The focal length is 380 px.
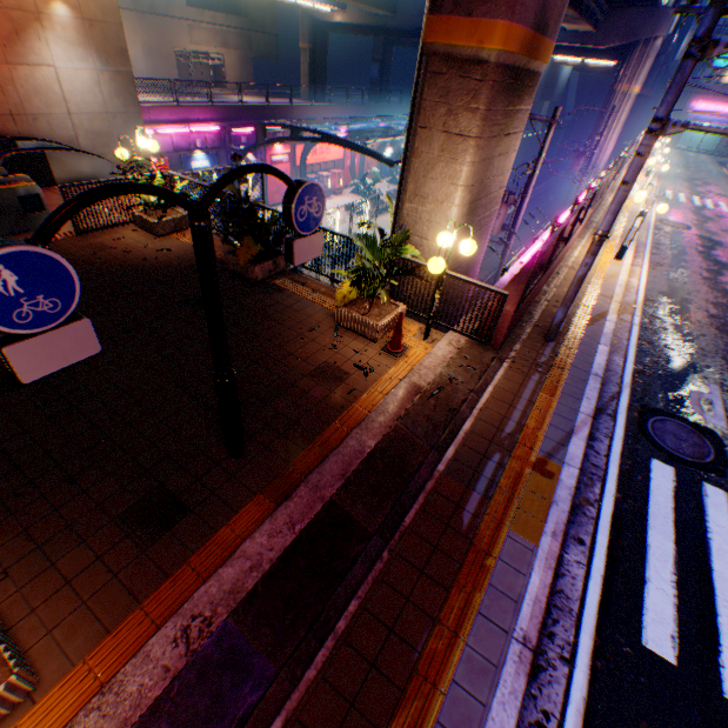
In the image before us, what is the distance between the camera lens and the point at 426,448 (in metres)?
5.57

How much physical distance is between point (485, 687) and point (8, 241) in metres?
5.10

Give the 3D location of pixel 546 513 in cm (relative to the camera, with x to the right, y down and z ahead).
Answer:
(243, 199, 504)

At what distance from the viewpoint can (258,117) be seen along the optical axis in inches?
1061

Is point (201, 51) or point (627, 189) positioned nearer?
point (627, 189)

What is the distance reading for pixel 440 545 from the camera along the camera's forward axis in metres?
4.54

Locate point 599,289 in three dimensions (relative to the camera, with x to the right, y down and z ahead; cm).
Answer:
(684, -215, 1097)

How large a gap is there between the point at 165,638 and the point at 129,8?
50991 millimetres

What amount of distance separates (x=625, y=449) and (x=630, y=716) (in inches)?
151

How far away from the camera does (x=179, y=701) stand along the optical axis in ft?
10.1

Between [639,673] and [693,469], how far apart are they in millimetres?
3728

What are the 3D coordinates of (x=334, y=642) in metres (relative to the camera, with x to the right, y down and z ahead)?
(-0.29, 2.71, 3.67)

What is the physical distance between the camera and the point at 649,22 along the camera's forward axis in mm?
25284

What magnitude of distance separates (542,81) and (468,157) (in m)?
45.1

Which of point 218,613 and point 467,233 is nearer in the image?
point 218,613

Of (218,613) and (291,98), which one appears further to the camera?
(291,98)

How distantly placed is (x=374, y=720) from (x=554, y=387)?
5.86 metres

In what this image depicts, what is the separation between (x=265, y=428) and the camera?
5396 mm

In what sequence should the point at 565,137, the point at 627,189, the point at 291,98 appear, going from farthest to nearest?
the point at 565,137, the point at 291,98, the point at 627,189

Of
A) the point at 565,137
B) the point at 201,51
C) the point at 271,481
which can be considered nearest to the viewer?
the point at 271,481

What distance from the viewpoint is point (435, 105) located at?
666cm

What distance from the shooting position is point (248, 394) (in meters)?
5.88

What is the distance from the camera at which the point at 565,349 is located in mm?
8222
